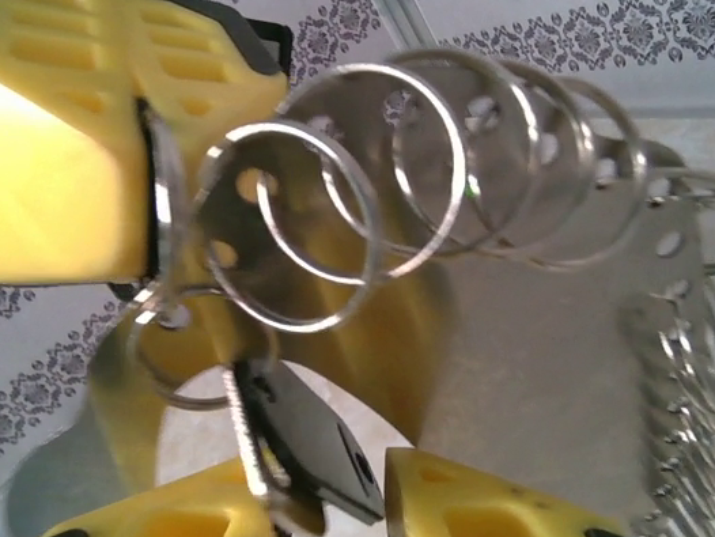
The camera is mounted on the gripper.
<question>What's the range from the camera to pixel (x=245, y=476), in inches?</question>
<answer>3.1</answer>
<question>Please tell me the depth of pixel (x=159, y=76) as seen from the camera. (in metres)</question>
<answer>0.073</answer>
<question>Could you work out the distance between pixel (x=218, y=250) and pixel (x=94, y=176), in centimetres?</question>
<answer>1.6</answer>
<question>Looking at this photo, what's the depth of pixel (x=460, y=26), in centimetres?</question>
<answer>71.5</answer>
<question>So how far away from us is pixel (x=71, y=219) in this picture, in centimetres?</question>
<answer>6.1</answer>
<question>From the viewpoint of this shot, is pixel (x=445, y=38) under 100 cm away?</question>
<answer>yes</answer>
